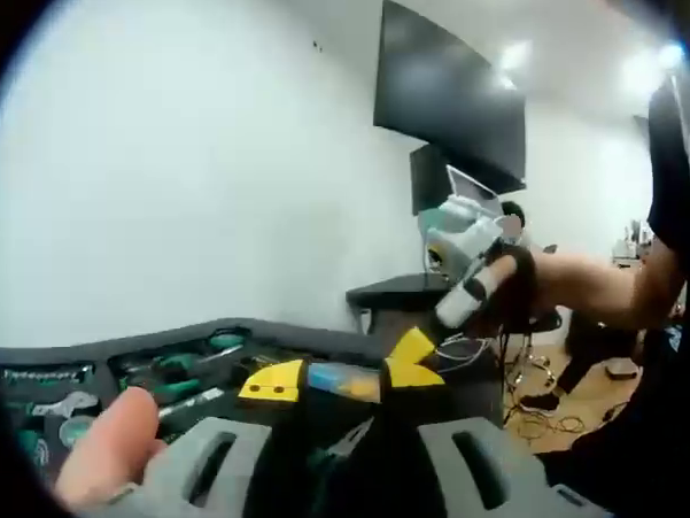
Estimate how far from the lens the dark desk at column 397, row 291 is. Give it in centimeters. 113.4cm, roughly.
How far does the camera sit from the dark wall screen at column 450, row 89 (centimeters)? Depth: 42.7cm.
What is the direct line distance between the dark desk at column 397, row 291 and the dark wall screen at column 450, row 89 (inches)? That's roughly 35.3in.
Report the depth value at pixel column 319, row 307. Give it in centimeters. It's 109.7cm away.
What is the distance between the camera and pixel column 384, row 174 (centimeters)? Maybe 166.6cm.
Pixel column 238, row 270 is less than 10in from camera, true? no
